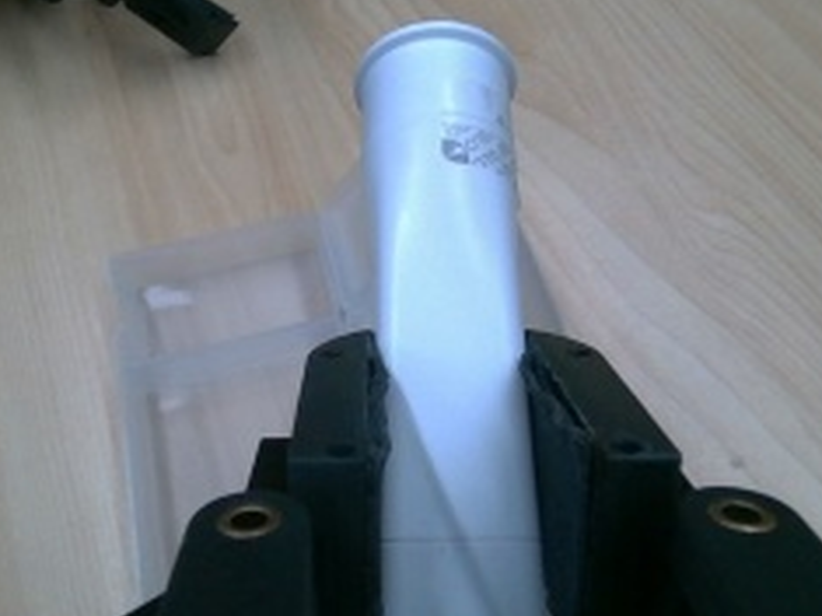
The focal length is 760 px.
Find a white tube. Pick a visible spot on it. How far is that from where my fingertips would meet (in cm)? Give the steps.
Where the fingertips would meet: pixel (443, 383), depth ~ 11.2 cm
White tube: pixel (431, 85), depth ~ 12.4 cm
Ahead = object depth - fingertip depth = 12.4 - 11.2 = 1.2 cm
Right of the fingertips ~ -0.1 cm
Down from the fingertips ~ -4.8 cm
Straight-line distance = sqrt(ahead**2 + right**2 + down**2) = sqrt(1.2**2 + (-0.1)**2 + (-4.8)**2) = 4.9 cm
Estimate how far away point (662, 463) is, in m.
0.073
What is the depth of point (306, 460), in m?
0.073
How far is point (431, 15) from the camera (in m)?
0.327
